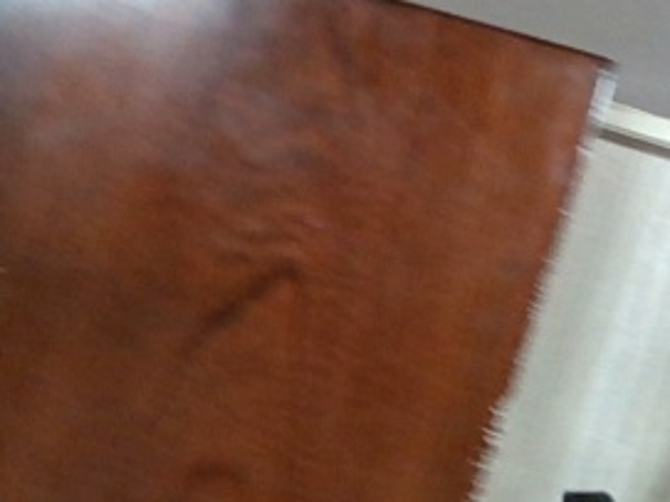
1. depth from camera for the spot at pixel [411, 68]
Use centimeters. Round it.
37 centimeters
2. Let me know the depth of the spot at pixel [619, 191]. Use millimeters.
454 millimeters
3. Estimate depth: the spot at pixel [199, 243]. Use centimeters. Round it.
39 centimeters
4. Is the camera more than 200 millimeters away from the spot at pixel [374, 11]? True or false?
true
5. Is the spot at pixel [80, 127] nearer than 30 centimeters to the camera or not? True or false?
false
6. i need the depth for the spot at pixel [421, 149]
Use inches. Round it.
15 inches
